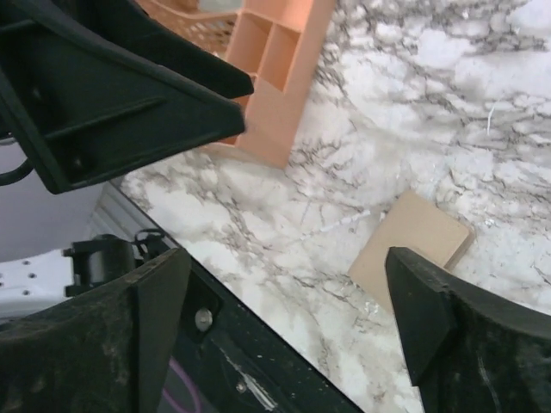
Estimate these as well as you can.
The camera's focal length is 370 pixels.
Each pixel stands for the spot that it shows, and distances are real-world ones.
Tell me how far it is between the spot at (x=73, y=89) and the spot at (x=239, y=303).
approx. 14.4 inches
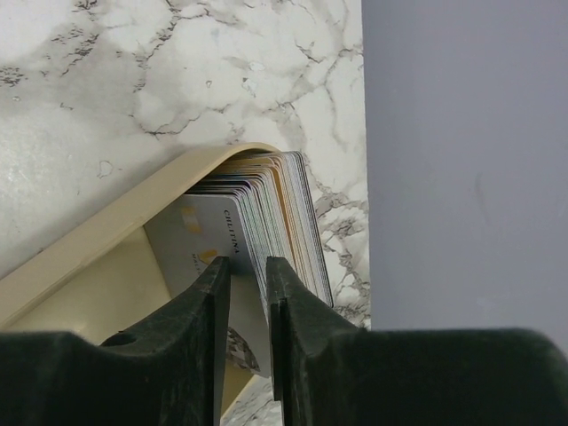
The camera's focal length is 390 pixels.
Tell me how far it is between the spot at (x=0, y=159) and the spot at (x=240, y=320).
approx. 4.4 inches
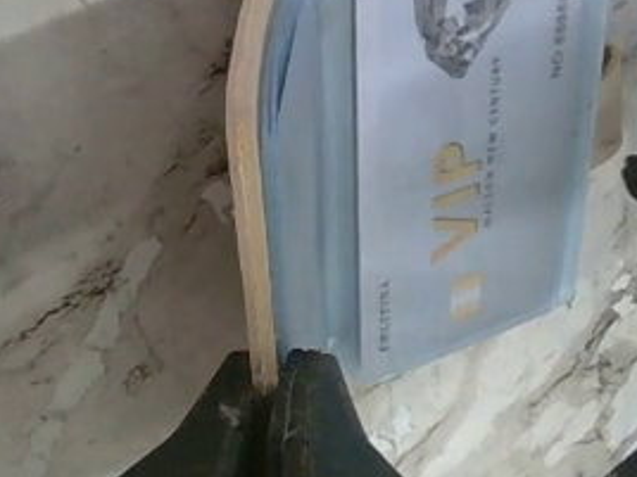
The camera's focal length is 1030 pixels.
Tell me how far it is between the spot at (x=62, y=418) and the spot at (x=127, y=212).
approx. 1.6 inches
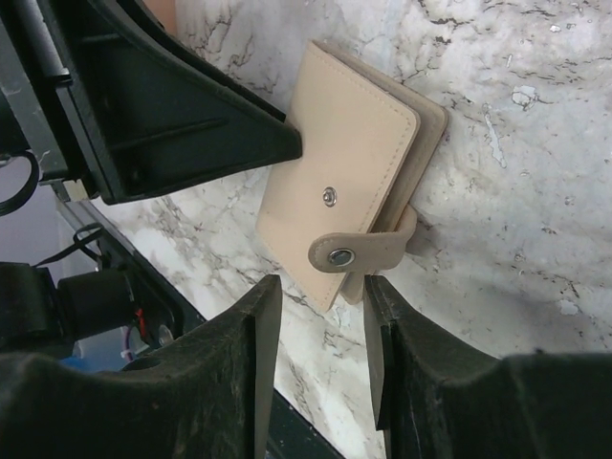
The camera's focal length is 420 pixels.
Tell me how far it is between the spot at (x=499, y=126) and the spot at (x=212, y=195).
approx. 8.3 inches
